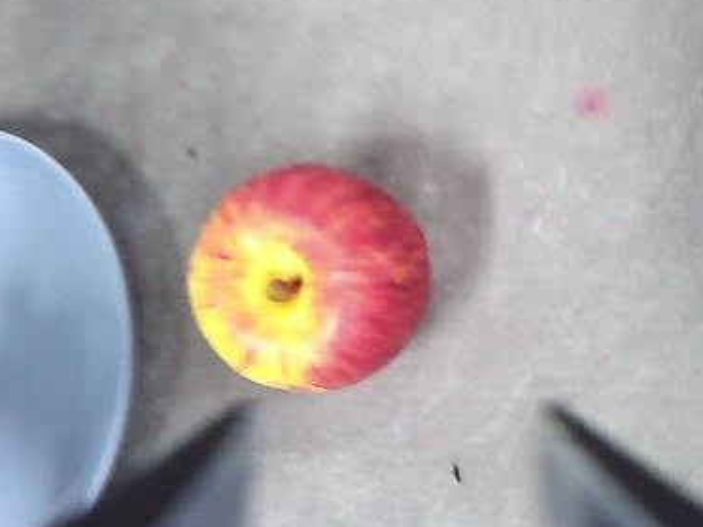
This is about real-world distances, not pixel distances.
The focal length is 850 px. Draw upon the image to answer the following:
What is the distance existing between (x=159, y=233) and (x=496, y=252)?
14.2 cm

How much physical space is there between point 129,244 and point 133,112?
5.7 centimetres

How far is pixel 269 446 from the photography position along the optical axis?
32.1 centimetres

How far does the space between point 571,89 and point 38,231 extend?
0.234 meters

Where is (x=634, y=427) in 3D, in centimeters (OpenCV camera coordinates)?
(9.0, 5.2, 26.7)

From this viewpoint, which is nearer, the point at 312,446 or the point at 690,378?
the point at 690,378

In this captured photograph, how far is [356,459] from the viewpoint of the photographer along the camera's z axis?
0.306 metres

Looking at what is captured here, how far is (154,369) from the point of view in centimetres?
34.7

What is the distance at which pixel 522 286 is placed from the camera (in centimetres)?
28.8

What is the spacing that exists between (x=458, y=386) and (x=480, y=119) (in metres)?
0.095

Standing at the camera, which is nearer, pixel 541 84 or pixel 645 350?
pixel 645 350

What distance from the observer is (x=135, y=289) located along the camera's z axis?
1.166 feet

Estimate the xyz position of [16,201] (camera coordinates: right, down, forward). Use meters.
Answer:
(-0.148, -0.028, 0.388)

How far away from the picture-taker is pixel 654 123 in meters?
0.276

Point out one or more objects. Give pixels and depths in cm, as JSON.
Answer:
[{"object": "apple", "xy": [312, 276], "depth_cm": 25.2}]

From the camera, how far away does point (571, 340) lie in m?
0.279

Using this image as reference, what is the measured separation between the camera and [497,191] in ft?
0.970

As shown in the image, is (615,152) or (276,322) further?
(615,152)
